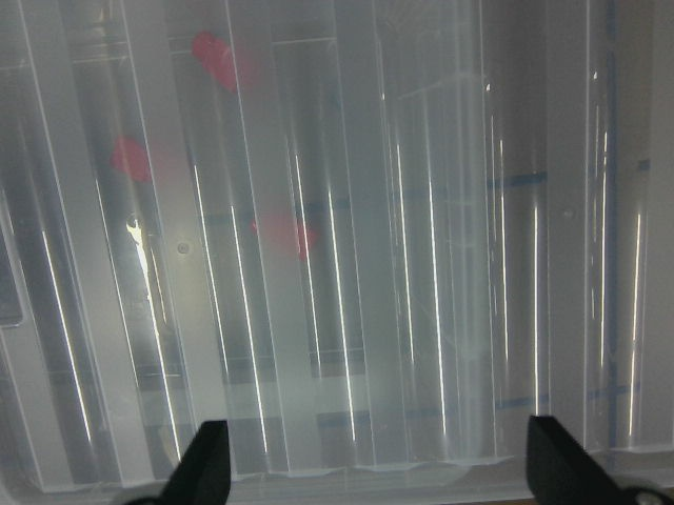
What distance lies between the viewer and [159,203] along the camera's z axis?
31.9 cm

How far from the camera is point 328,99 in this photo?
30.6 cm

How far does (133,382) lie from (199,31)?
24.1 centimetres

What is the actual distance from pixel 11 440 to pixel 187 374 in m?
0.137

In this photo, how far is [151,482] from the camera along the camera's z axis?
1.177 feet

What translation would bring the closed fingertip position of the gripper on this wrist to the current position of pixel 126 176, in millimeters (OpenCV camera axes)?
(-151, -107, 156)

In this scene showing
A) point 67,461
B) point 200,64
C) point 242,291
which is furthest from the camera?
point 67,461

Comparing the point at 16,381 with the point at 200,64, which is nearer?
the point at 200,64

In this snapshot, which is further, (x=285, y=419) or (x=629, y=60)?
(x=629, y=60)

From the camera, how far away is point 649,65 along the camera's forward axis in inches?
17.92

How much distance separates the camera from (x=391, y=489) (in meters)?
0.345

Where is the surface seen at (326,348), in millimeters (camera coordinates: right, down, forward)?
(-11, 70, 341)

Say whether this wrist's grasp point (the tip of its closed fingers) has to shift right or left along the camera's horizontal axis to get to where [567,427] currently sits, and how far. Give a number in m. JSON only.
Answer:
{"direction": "right", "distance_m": 0.234}

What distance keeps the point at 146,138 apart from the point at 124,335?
0.447 feet

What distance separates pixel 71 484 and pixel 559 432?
1.202 ft

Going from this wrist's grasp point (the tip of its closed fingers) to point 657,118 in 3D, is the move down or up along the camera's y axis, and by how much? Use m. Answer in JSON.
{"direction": "up", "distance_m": 0.186}

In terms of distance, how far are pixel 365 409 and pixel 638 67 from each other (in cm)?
40.2

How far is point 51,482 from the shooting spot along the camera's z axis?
35.7 centimetres

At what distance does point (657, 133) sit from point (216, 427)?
0.501 metres

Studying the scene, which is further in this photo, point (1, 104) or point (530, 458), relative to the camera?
point (1, 104)

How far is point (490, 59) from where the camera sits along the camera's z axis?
454mm

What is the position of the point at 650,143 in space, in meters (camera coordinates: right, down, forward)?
(0.298, -0.103, 0.470)

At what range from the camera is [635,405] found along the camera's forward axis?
0.527 metres

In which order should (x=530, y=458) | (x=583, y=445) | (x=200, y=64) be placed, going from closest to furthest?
(x=530, y=458) → (x=200, y=64) → (x=583, y=445)

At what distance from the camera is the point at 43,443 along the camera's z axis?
35.2 centimetres

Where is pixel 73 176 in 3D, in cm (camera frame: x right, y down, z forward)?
(-17.4, -4.7, 31.4)

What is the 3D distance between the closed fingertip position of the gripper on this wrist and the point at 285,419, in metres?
0.208
